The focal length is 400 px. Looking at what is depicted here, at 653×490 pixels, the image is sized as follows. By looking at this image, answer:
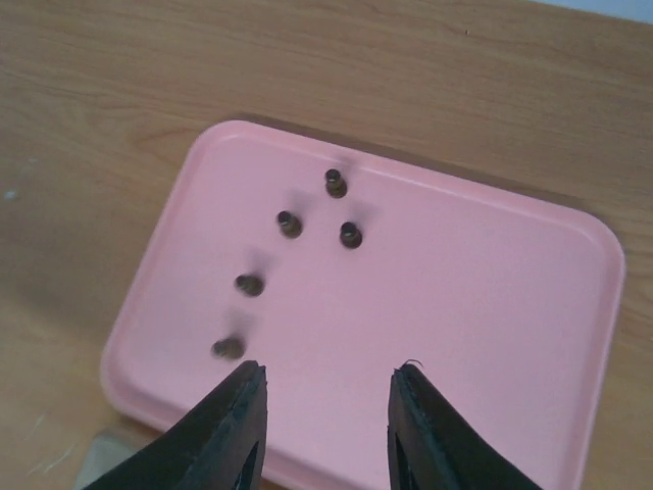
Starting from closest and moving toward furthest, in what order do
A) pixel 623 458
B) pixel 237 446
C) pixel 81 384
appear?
1. pixel 237 446
2. pixel 623 458
3. pixel 81 384

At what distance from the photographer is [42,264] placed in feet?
1.025

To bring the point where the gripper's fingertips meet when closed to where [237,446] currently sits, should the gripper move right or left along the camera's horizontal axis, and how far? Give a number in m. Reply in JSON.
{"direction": "left", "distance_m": 0.017}

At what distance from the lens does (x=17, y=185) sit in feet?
1.089

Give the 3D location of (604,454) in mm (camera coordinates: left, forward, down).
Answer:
(-165, 235, 125)

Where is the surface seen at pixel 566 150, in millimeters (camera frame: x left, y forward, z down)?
(-169, 279, -66)

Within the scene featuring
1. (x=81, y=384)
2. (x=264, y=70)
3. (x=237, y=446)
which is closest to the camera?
(x=237, y=446)

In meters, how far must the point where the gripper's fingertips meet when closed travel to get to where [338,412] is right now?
0.179

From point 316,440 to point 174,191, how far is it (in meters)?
0.201

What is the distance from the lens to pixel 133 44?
350 millimetres

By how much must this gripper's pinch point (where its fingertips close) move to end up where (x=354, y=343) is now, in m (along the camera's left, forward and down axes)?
(-0.017, 0.171, 0.032)

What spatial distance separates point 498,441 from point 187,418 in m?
0.238

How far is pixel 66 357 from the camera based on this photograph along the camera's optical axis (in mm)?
292

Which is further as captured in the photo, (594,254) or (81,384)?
(81,384)

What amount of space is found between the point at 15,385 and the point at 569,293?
39.5cm

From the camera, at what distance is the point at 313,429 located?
25.7cm

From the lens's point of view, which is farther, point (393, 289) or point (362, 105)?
point (362, 105)

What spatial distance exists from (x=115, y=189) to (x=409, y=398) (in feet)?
1.037

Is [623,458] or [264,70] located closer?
[623,458]

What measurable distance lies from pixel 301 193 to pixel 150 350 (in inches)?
6.15

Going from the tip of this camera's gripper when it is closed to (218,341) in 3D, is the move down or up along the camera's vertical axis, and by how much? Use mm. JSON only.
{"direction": "down", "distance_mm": 28}

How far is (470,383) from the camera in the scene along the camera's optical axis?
9.92 inches

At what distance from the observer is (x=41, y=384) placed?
29.0 cm

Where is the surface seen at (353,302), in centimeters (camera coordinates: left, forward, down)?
(-1.8, 27.3, 4.0)

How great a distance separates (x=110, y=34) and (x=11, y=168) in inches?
5.76

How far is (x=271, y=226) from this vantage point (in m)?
0.292

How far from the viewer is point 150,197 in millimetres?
314
